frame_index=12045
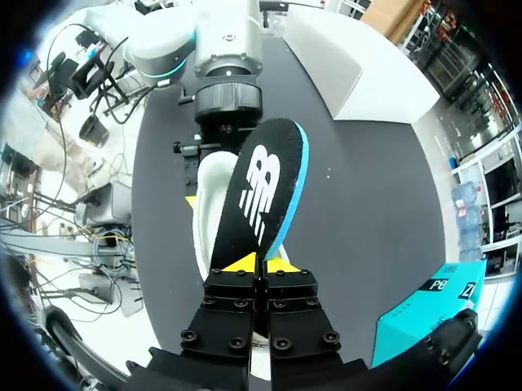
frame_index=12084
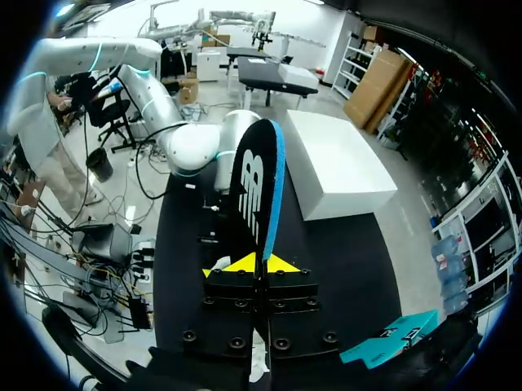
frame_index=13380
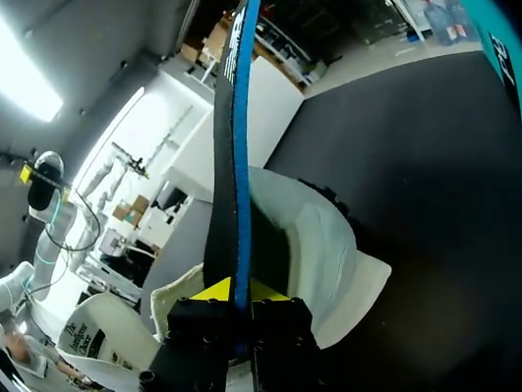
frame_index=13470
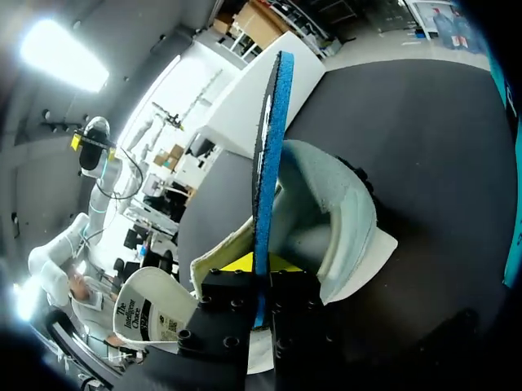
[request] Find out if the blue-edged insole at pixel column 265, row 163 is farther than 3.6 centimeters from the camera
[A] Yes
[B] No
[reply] [A] Yes
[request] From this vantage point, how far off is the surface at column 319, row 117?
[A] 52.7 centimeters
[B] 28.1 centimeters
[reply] [B] 28.1 centimeters
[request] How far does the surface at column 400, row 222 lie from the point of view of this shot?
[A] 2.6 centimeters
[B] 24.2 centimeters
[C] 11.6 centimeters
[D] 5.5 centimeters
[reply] [C] 11.6 centimeters
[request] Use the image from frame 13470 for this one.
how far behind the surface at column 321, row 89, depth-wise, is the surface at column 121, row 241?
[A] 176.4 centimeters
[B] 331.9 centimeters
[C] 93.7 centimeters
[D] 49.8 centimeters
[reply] [B] 331.9 centimeters
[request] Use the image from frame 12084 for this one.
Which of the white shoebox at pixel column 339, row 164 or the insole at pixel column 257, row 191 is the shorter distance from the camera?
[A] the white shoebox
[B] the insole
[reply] [B] the insole
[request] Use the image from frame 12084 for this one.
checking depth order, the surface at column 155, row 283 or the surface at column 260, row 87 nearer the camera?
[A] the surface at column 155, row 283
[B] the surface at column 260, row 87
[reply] [A] the surface at column 155, row 283
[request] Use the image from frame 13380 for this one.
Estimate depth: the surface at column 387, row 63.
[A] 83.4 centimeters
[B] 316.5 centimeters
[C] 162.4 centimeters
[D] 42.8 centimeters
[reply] [C] 162.4 centimeters
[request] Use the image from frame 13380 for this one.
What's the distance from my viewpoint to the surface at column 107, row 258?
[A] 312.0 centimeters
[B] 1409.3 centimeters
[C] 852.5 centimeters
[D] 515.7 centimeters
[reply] [A] 312.0 centimeters
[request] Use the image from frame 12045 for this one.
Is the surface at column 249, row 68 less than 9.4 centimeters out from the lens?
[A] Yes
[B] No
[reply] [B] No
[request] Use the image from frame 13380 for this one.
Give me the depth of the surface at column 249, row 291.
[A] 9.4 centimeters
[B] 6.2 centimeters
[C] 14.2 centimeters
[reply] [A] 9.4 centimeters
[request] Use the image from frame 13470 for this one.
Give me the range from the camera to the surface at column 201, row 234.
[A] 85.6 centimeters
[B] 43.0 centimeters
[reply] [B] 43.0 centimeters
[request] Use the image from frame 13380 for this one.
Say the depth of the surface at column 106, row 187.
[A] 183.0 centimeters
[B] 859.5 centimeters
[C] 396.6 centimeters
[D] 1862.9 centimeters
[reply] [A] 183.0 centimeters
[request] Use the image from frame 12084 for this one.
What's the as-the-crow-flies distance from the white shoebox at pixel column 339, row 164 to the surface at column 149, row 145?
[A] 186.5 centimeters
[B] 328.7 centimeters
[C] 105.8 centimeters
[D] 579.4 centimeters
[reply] [A] 186.5 centimeters
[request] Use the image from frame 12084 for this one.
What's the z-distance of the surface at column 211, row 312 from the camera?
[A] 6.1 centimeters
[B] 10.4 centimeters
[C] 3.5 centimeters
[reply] [A] 6.1 centimeters
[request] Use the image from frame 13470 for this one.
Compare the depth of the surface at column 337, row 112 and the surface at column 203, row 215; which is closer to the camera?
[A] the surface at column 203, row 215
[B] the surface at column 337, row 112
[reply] [B] the surface at column 337, row 112
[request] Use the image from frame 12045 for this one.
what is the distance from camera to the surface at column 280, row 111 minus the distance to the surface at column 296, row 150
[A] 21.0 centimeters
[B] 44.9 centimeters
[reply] [A] 21.0 centimeters
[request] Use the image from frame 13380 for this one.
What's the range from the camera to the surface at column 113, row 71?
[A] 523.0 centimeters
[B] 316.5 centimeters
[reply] [B] 316.5 centimeters
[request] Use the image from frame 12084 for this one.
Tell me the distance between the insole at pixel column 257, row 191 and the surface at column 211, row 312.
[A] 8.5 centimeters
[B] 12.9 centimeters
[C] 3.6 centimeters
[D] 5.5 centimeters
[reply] [A] 8.5 centimeters
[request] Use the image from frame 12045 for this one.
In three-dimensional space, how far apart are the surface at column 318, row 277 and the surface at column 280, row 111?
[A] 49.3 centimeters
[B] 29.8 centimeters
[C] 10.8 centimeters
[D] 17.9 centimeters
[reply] [B] 29.8 centimeters
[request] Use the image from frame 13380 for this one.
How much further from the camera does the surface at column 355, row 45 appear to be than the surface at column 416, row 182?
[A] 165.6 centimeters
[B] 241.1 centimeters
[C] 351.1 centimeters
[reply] [B] 241.1 centimeters
